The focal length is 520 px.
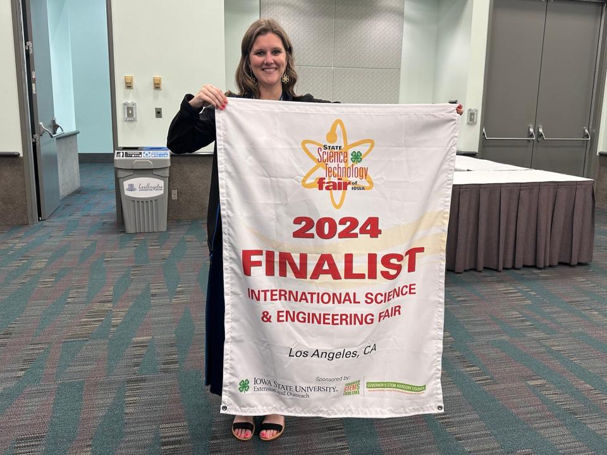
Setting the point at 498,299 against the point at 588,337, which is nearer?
the point at 588,337

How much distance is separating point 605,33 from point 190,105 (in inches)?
227

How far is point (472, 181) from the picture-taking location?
11.8 ft

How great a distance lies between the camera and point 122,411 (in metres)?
1.96

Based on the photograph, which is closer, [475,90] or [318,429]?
[318,429]

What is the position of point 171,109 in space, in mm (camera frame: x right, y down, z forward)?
(-1242, -1117, 4922)

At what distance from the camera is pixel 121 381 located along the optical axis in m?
2.18

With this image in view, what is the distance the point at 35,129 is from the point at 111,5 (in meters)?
1.33

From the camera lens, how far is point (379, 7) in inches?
216

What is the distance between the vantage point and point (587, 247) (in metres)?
3.83

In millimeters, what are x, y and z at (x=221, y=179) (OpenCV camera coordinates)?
(-231, -137, 1476)

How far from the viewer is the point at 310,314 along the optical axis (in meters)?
1.50

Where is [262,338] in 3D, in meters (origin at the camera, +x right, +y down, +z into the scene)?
(-0.12, 0.32, 1.52)

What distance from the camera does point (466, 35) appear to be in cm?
537

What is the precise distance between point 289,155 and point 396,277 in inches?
18.4

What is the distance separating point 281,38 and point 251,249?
69 centimetres

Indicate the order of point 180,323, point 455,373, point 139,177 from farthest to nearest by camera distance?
point 139,177, point 180,323, point 455,373

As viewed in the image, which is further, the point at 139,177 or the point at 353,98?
the point at 353,98

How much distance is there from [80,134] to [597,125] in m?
8.25

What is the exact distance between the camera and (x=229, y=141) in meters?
1.47

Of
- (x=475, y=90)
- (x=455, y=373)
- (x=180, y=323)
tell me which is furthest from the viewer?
(x=475, y=90)

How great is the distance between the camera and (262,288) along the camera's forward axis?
150 cm

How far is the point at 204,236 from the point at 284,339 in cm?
316
